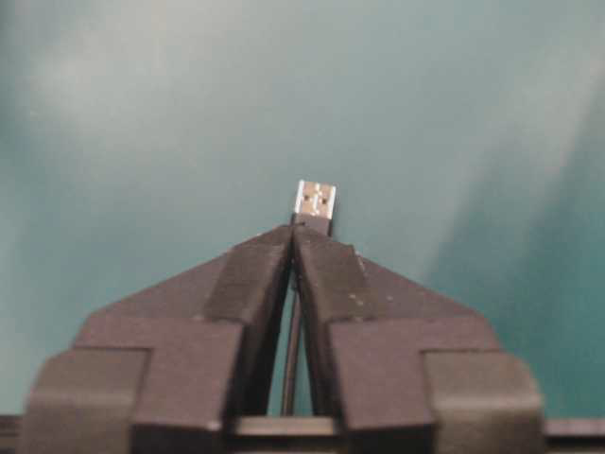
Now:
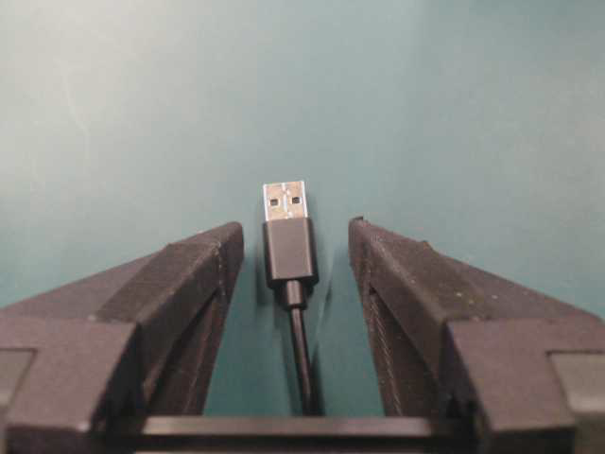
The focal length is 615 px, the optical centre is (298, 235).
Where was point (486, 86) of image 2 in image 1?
[403, 206]
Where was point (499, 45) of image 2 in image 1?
[418, 179]
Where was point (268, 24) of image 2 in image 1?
[253, 118]
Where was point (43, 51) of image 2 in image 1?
[69, 93]
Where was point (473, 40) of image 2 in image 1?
[400, 170]
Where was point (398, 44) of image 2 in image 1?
[346, 159]
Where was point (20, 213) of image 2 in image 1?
[23, 217]
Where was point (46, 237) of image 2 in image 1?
[40, 242]
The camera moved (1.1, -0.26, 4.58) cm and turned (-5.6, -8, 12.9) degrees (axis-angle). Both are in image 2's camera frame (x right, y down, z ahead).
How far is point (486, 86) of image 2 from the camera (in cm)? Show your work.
Same point in image 1: (403, 206)
Lens distortion: small
Corrected for the turn = (403, 206) rotated by (5.6, 8, -12.9) degrees = (479, 110)
Disparity in y = 110 - 86 = 24 px
Pixels from centre = 110 - 235 = -125 px
Depth = (focal length * move down - pixels from centre * move ahead) / disparity = (615 * (-0.26) - (-125) * 4.58) / 24 = (-159.9 - (-572.5)) / 24 = 412.6 / 24 = 17.2 cm
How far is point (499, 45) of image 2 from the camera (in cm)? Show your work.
Same point in image 1: (418, 179)
Lens distortion: small
Corrected for the turn = (418, 179) rotated by (5.6, 8, -12.9) degrees = (489, 78)
Disparity in y = 78 - 45 = 33 px
Pixels from centre = 78 - 235 = -157 px
Depth = (focal length * move down - pixels from centre * move ahead) / disparity = (615 * (-0.26) - (-157) * 4.58) / 33 = (-159.9 - (-719.06)) / 33 = 559.16 / 33 = 16.9 cm
